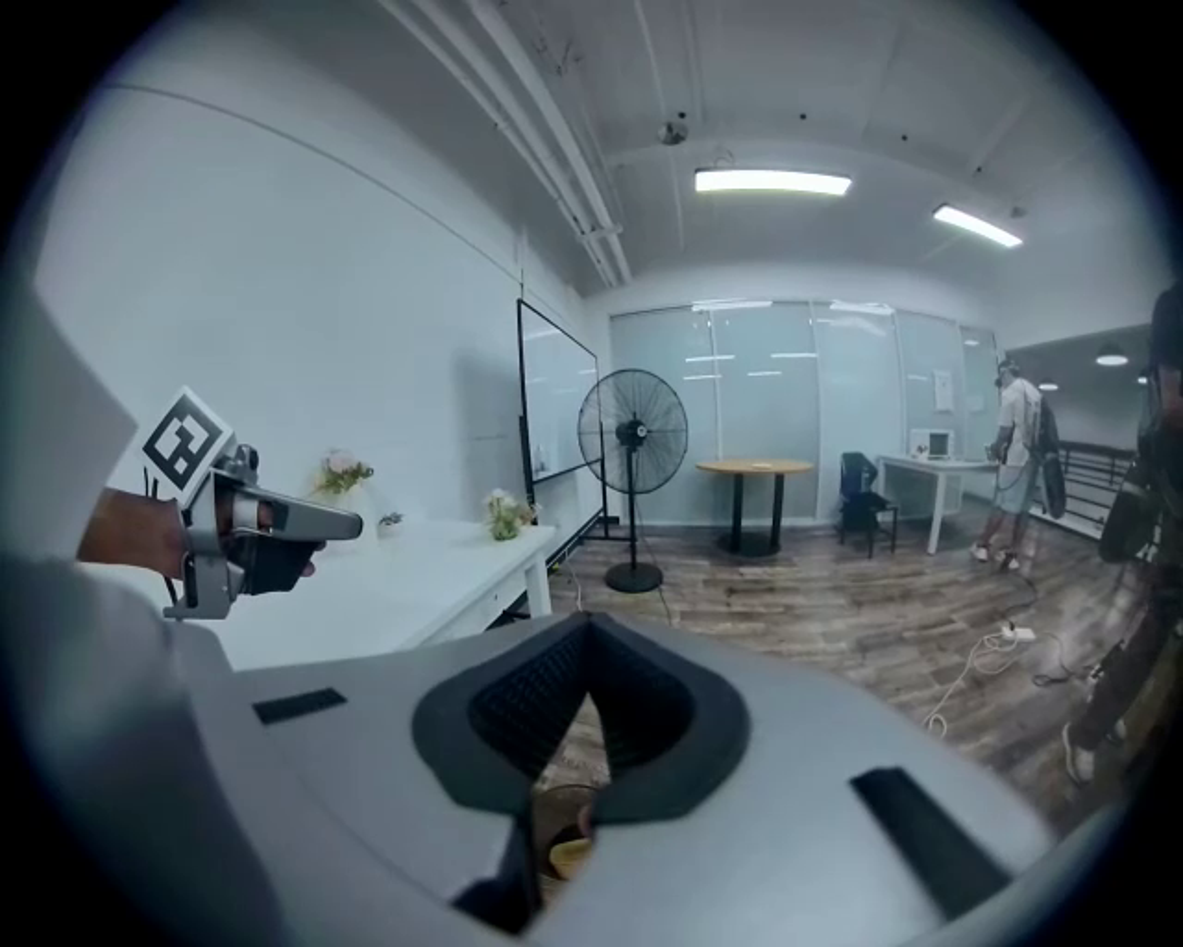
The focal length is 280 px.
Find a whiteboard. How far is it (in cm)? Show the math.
Pixel: (561, 372)
Edges: (557, 326), (564, 472)
Size in pixels = √((564 − 557)² + (472 − 326)²) = 146 px
Actual size ≈ 89.6 cm
Depth = focal length × actual size ÷ size in pixels = 280 × 89.6 ÷ 146 = 171.8 cm
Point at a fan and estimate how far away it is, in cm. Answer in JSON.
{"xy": [631, 418], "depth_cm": 179.9}
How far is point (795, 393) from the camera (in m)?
2.447
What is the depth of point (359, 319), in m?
0.708
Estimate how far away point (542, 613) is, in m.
0.817
